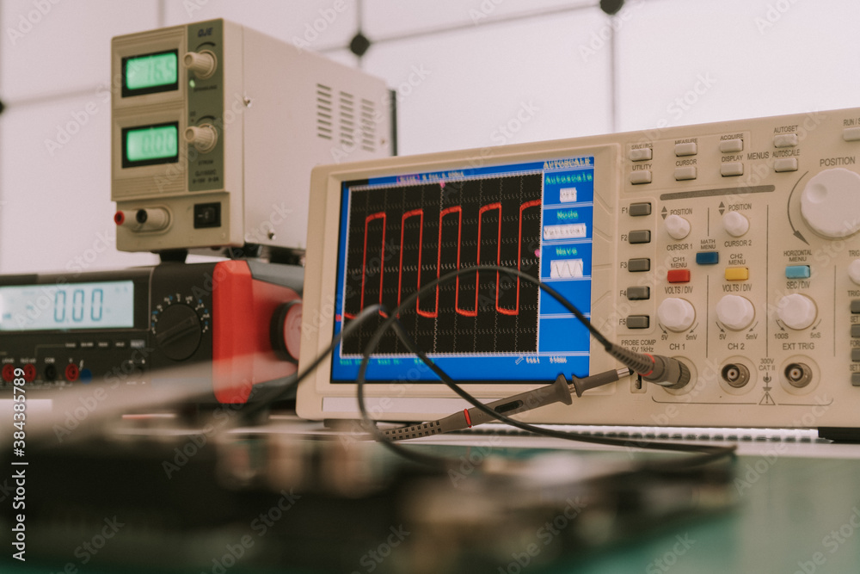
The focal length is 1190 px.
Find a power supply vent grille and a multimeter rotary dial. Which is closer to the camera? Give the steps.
Power supply vent grille: at (324, 112), depth: about 101.2 cm
Multimeter rotary dial: at (180, 325), depth: about 87.0 cm
Depths: 87.0 < 101.2
Closer: multimeter rotary dial
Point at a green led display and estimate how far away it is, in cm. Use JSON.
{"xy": [151, 71], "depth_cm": 94.1}
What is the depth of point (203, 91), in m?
0.921
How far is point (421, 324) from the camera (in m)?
0.822
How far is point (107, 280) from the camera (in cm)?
90.3
